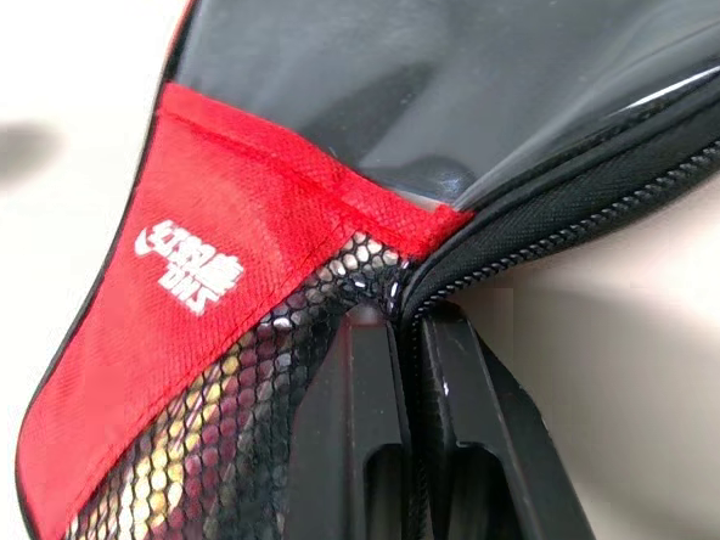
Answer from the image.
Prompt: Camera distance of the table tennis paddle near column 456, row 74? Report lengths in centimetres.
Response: 10.5

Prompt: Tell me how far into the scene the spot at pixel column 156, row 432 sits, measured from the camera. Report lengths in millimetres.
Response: 105

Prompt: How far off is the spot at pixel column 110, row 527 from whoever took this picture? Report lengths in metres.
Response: 0.102

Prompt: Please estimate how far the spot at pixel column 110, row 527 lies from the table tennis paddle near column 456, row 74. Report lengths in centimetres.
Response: 12.4

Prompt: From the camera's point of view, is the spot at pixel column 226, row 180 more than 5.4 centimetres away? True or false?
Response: true

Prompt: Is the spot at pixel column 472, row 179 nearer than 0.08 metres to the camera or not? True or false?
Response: false

